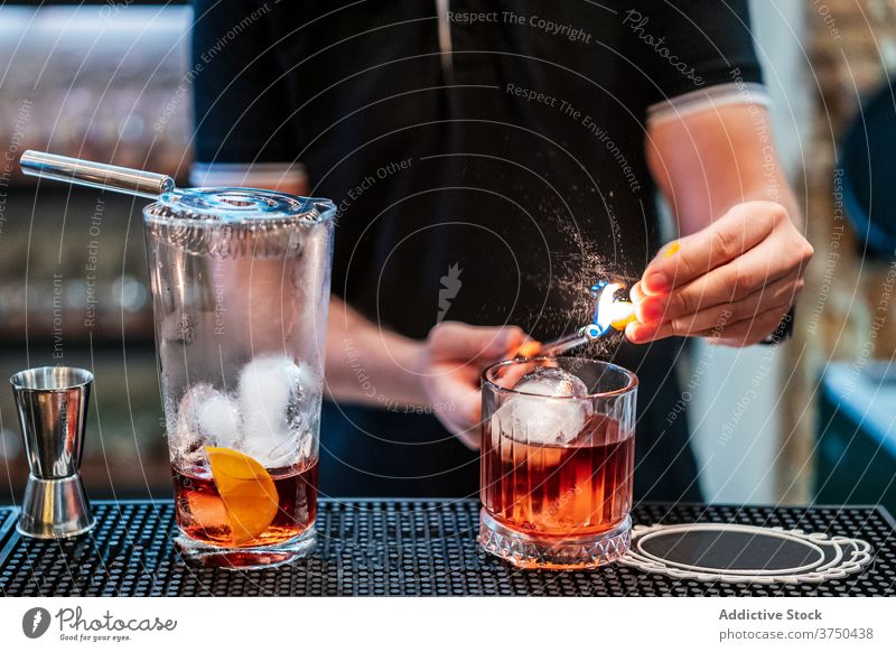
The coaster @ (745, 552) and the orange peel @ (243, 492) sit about 10 in from each other.
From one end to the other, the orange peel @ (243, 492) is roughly 2 in.
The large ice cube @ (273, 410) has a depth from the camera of 34 in.
